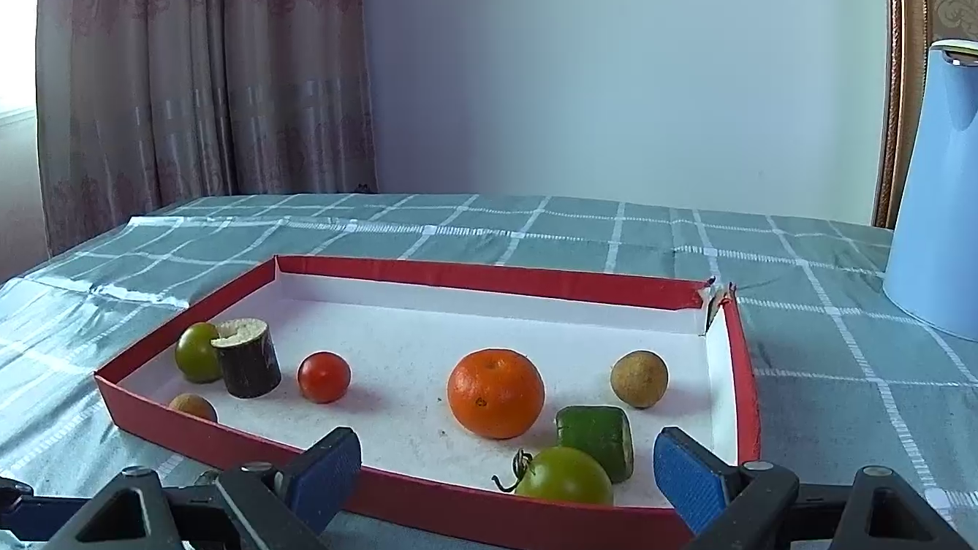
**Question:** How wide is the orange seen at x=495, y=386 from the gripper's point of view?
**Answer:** About 44 mm.

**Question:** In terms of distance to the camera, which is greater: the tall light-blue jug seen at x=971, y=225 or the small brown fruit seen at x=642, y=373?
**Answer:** The tall light-blue jug, it's more distant.

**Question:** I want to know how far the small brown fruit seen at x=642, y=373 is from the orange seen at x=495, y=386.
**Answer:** Looks like 72 mm.

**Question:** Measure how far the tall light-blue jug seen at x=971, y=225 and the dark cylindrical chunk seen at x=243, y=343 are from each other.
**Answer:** It comes to 506 mm.

